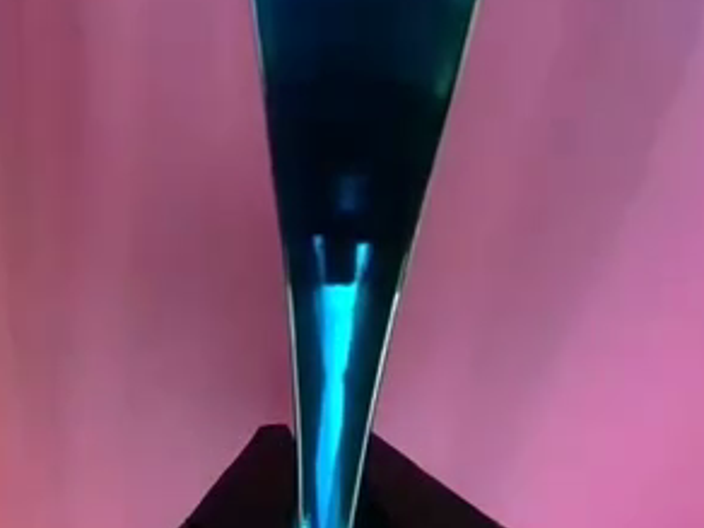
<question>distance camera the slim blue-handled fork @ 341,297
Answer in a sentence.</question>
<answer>It's roughly 76 mm from the lens.</answer>
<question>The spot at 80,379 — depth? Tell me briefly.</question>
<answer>Around 105 mm.</answer>
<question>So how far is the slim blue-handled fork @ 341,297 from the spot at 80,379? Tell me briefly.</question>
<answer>Roughly 49 mm in a straight line.</answer>
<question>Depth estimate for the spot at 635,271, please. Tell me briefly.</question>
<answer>Roughly 112 mm.</answer>
